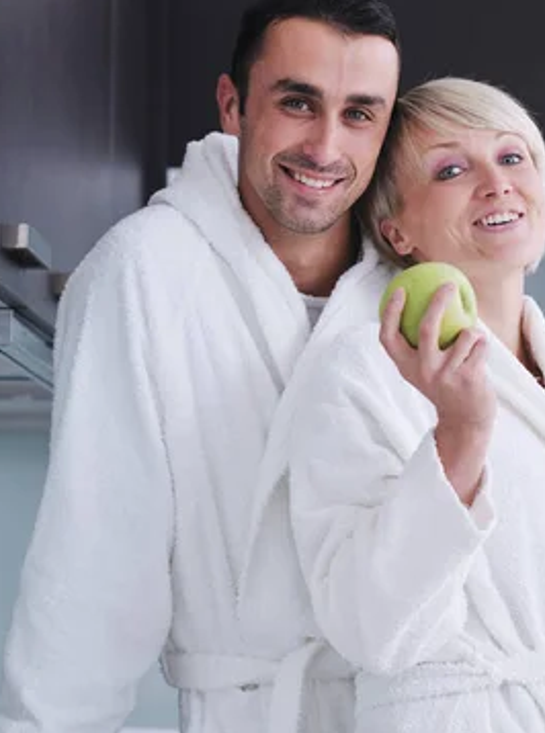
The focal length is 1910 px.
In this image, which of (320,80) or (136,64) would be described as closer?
(320,80)

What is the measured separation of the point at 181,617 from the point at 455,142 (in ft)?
1.91

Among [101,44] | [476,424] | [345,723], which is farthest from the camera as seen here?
[101,44]

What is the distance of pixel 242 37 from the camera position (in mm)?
2172

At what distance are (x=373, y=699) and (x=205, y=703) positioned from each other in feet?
0.74

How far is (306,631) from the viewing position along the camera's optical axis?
1912 millimetres

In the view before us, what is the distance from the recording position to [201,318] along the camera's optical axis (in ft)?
6.71

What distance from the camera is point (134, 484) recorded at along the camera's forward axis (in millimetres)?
1955

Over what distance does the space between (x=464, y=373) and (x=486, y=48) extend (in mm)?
1504

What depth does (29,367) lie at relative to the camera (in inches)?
102

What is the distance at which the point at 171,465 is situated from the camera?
1.98 metres

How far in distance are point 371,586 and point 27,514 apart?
1.79 meters

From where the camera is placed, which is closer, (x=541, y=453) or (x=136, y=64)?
(x=541, y=453)

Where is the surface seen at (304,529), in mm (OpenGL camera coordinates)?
(30, -153, -1802)

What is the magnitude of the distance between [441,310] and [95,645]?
556 mm

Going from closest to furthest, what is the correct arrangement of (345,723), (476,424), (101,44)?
(476,424) → (345,723) → (101,44)

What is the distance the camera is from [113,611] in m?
1.92

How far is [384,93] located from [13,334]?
21.5 inches

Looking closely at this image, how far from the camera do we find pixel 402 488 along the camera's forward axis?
5.43 ft

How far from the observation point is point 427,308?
1601 mm

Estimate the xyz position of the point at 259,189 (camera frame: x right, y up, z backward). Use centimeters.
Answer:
(-1, 20, -211)

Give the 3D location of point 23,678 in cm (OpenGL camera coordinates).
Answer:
(-24, -31, -188)
